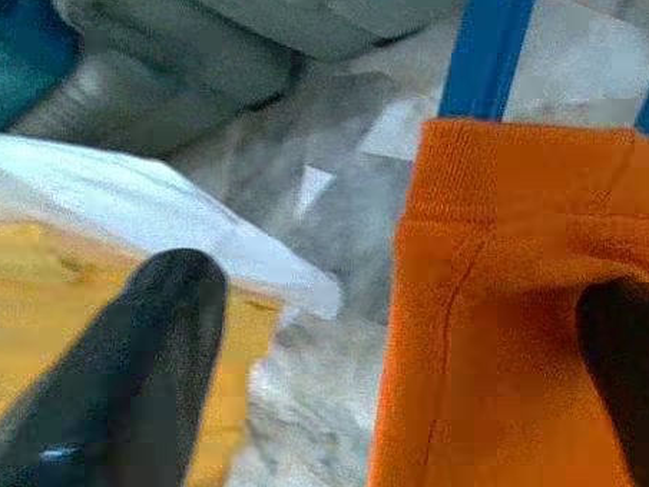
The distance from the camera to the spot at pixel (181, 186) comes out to 85.3 centimetres.
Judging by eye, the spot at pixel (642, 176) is 8.9 centimetres from the camera.
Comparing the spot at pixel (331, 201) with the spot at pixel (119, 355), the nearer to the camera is the spot at pixel (119, 355).
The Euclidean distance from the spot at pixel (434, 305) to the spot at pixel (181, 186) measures 80.2 centimetres.
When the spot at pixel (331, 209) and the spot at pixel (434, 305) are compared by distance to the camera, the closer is the spot at pixel (434, 305).
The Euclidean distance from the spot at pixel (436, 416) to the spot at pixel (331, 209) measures 110.1 centimetres.
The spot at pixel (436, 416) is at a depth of 9.2 centimetres.
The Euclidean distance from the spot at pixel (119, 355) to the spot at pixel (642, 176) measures 8.1 centimetres.
